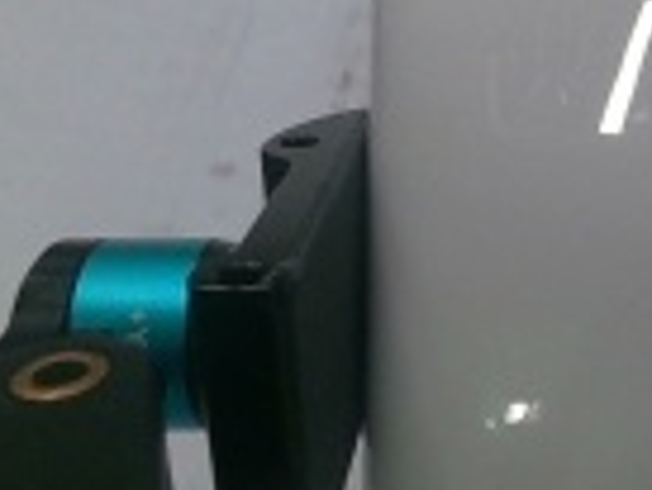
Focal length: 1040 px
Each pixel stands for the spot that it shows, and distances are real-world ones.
- direct distance the point at column 402, row 392–the point at column 187, row 183: 23.1 cm
- point-to-point distance the white charger at pixel column 644, row 245–the point at column 16, row 159: 28.4 cm
- direct distance the point at column 587, row 230–the point at column 7, row 278: 26.5 cm
- the white charger at pixel column 644, row 245/the point at column 187, row 183 closer to camera: the white charger at pixel column 644, row 245
- range the point at column 464, row 440 to the point at column 69, row 16: 29.8 cm
- the point at column 16, row 159 or the point at column 587, row 230 in front: the point at column 587, row 230
